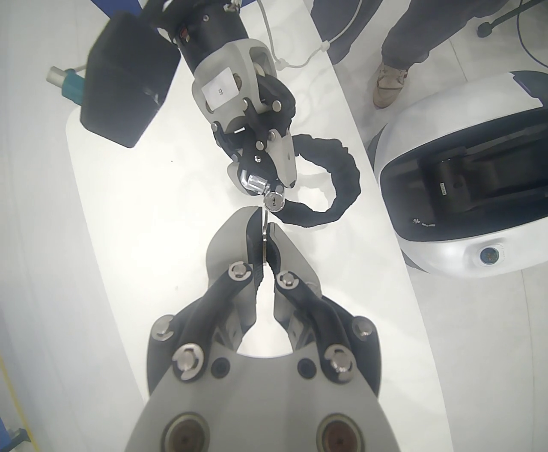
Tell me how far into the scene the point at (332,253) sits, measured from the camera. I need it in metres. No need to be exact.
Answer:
0.35 metres.
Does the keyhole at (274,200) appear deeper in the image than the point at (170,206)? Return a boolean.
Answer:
False
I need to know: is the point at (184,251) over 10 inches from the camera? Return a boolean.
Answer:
True
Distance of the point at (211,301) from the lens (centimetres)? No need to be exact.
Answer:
8 centimetres.
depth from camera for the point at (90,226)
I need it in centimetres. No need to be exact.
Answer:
46 centimetres.
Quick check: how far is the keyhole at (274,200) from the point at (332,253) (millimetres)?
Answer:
211 millimetres.
